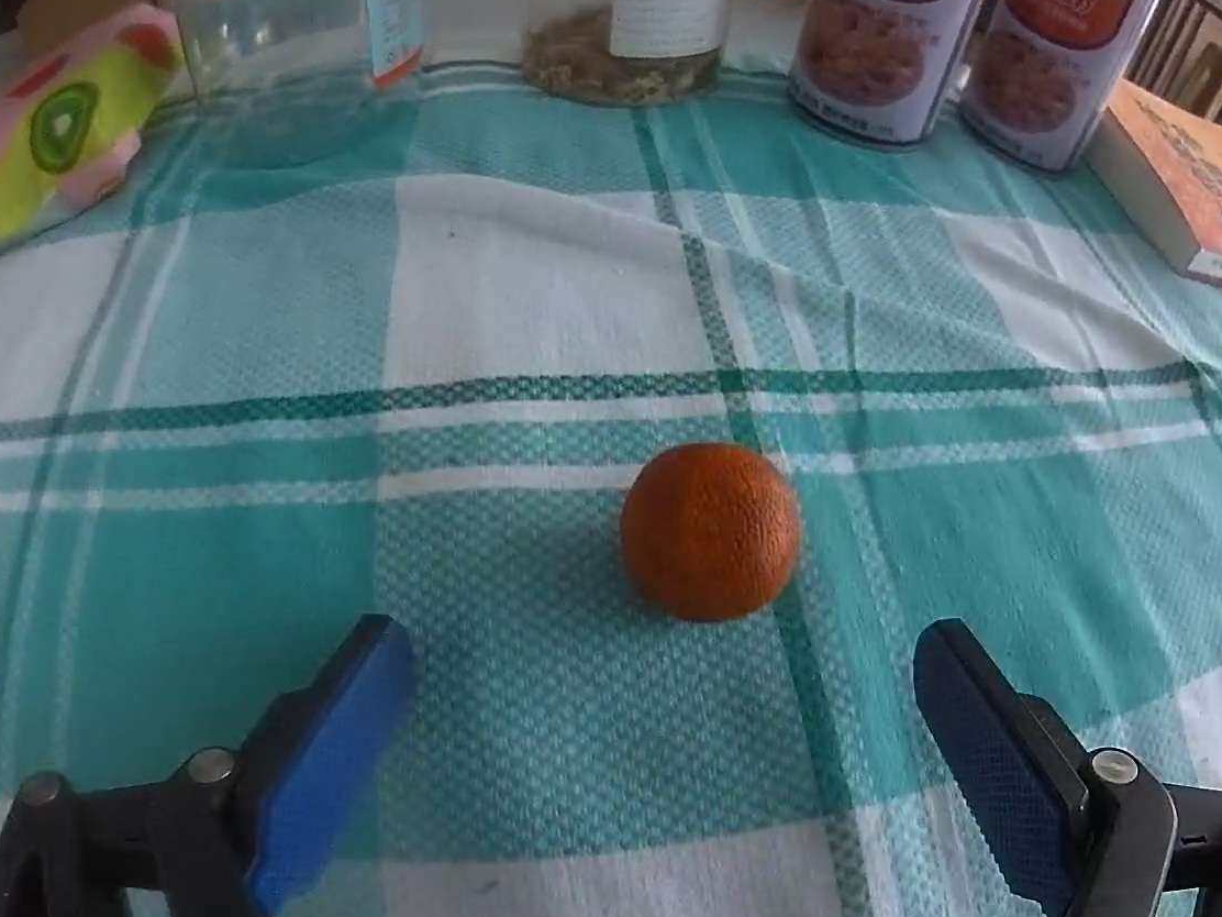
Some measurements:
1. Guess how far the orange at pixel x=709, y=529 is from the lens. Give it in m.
The camera is 0.110 m from the orange at pixel x=709, y=529.
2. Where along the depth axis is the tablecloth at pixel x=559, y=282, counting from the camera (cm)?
Its depth is about 16.9 cm.
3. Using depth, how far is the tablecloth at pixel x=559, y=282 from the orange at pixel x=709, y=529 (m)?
I get 0.087 m.
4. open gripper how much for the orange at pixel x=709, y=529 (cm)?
Something like 3.1 cm.
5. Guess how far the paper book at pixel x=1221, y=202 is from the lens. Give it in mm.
That's 237 mm.
